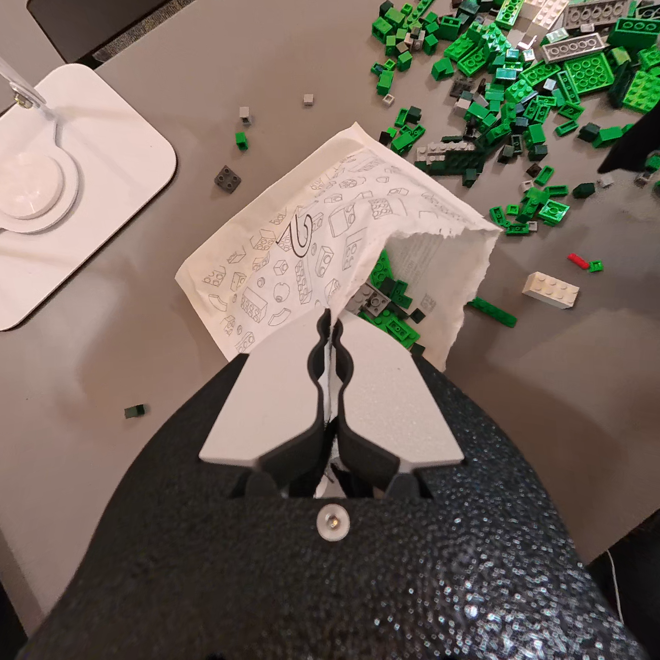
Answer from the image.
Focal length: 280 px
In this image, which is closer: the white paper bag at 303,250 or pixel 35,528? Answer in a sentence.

Between the white paper bag at 303,250 and pixel 35,528, the lens is nearest to the white paper bag at 303,250.

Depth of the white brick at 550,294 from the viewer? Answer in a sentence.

The camera's distance to the white brick at 550,294 comes out to 8.2 in.

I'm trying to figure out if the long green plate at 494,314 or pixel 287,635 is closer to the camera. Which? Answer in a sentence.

Of the long green plate at 494,314 and pixel 287,635, the shallower in depth is pixel 287,635.

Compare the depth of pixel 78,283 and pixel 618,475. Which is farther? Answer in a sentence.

Of the pair pixel 78,283 and pixel 618,475, the one farther out is pixel 78,283.

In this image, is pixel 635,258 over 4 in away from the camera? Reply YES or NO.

YES.

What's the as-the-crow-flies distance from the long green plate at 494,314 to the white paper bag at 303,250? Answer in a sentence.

A string stretched from the long green plate at 494,314 to the white paper bag at 303,250 would measure 6.1 in.

